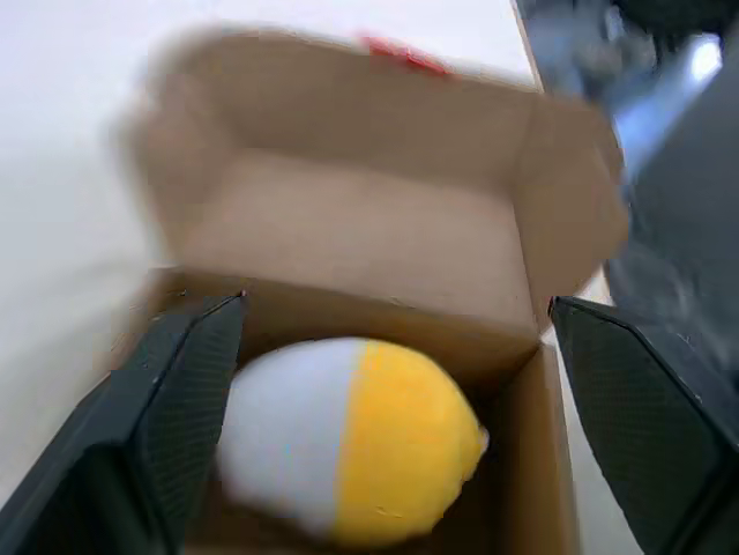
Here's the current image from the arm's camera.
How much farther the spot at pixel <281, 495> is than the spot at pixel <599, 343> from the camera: 60 millimeters.
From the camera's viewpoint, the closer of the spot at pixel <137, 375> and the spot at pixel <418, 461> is the spot at pixel <137, 375>.
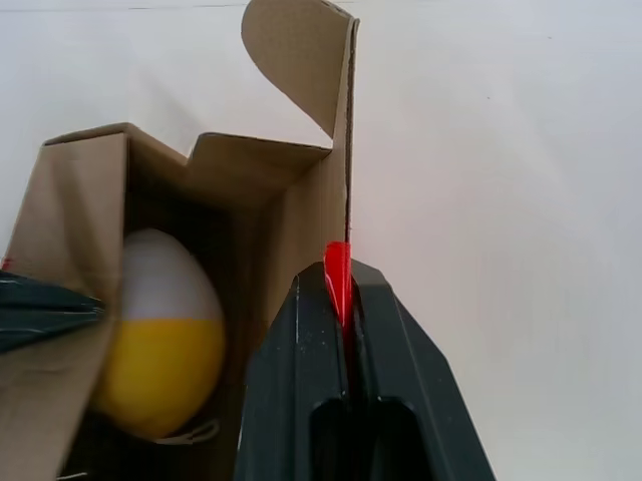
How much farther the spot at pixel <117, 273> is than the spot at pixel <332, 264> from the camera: 45 millimeters.
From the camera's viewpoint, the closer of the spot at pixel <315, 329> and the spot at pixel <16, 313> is the spot at pixel <315, 329>.
